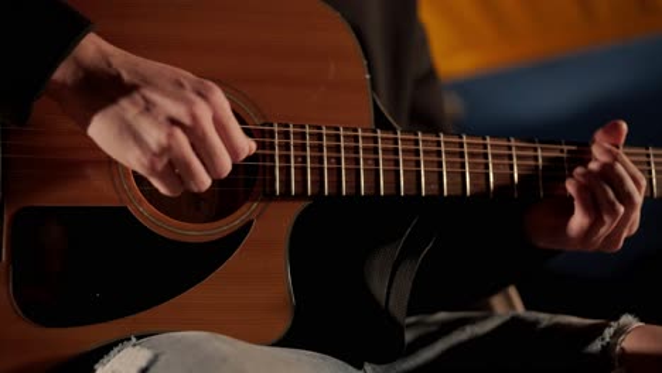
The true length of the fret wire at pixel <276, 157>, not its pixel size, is 55 millimeters.
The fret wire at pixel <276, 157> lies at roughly 862 millimeters from the camera.
